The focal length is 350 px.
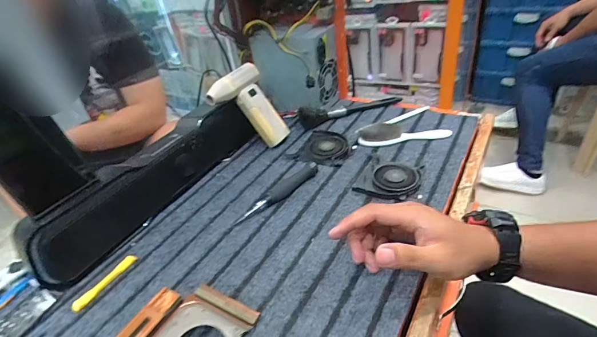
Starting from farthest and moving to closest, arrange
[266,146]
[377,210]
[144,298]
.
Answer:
[266,146]
[144,298]
[377,210]

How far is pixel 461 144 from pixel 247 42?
429 mm

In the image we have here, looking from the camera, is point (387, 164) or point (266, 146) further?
point (266, 146)

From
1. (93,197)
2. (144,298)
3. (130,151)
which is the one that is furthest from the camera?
(130,151)

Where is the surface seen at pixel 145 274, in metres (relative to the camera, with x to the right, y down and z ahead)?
(-0.183, 0.127, 0.413)

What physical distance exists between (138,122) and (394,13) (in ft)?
2.61

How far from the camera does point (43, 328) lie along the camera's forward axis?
0.37 m

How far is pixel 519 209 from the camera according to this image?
1479 millimetres

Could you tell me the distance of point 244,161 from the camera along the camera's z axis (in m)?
0.58

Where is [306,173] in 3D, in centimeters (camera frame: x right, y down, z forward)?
(1.2, 0.7, 51.6)

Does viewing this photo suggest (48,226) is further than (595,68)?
No

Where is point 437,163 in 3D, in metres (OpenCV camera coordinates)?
(0.203, -0.007, 0.507)

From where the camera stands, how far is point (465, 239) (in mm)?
325

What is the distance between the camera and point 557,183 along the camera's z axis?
1.48 meters

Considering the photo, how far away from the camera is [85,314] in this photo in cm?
37.9

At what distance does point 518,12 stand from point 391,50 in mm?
1122

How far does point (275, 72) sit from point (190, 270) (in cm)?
39.4

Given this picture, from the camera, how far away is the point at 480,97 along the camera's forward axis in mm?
2208

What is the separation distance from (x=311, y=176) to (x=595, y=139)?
151.7 cm

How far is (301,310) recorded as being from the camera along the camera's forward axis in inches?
13.74

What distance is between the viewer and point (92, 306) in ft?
1.26

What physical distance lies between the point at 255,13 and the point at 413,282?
1.913ft
